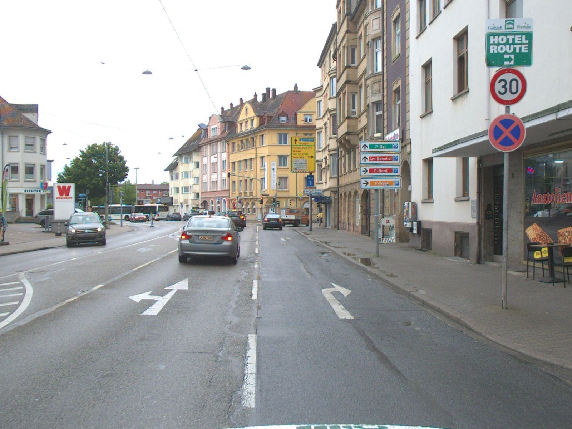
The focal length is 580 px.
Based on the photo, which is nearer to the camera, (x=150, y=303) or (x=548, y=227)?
(x=150, y=303)

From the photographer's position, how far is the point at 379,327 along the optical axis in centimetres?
819

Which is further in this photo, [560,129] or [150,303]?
[560,129]

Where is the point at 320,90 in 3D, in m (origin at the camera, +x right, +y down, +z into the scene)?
(3.66, -12.40, 60.62)

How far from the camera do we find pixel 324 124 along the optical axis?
191 feet

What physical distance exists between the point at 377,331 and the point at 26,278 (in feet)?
30.6

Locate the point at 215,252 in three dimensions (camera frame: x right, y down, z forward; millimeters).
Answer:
(-1970, 1010, 16364)

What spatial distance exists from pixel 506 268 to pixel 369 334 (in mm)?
7888

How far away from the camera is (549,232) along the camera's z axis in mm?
12879

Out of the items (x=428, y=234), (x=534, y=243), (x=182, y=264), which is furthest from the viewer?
(x=428, y=234)

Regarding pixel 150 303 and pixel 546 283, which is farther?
pixel 546 283

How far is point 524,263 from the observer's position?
555 inches

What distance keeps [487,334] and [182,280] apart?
723 centimetres

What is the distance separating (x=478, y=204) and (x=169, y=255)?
1004cm

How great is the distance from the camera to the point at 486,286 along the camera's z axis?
11326 millimetres

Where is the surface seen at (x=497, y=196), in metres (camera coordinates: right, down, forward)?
(6.14, -0.50, 16.51)

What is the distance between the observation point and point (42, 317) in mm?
8396

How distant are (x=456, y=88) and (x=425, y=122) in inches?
134

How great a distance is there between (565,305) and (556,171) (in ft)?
22.0

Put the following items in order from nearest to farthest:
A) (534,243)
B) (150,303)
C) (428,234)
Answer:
(150,303), (534,243), (428,234)

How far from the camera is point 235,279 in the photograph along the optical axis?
13.3m

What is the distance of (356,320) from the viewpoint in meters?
8.62

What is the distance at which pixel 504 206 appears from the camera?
16.0 metres
